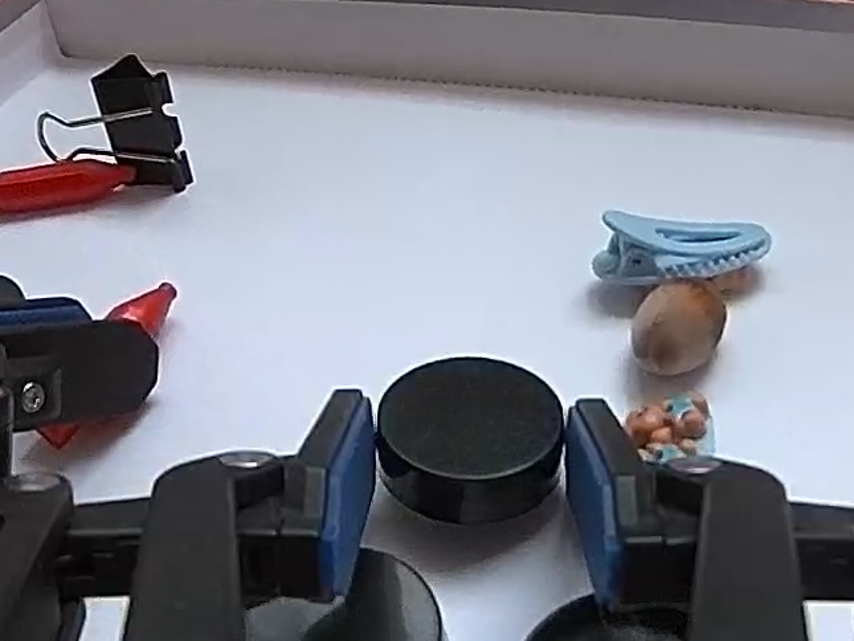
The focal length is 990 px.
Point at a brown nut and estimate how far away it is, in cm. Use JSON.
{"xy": [677, 337], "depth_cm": 18.9}
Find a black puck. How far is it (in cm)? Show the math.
Pixel: (470, 441)
Endpoints: (471, 356), (471, 525)
Span in pixels = 525 - 356 = 169 px
True span ≈ 2.8 cm
Depth = focal length × true span / span in pixels = 990 × 2.8 / 169 = 16.4 cm
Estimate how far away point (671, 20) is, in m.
0.26
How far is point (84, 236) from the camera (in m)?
0.25
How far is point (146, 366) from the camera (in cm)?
18.9
